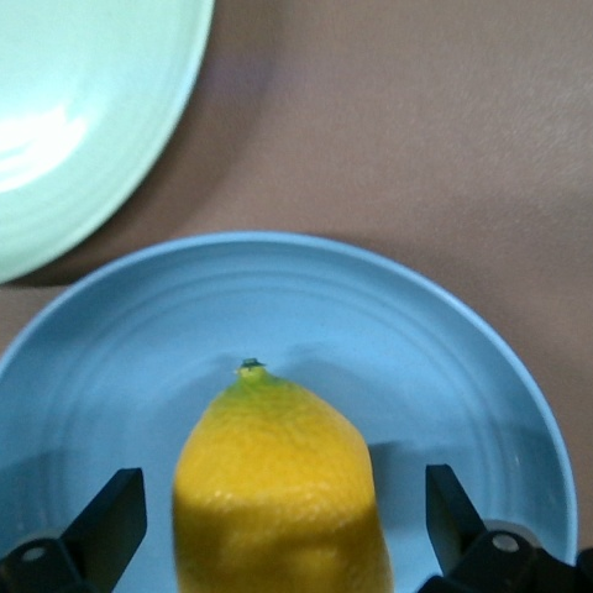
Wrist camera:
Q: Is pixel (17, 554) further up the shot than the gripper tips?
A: No.
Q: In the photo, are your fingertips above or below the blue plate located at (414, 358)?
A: The fingertips appear below the blue plate located at (414, 358) in the photo.
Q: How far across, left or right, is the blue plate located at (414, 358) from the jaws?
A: That's 4.2 centimetres right.
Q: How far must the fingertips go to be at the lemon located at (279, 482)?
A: approx 4.6 centimetres
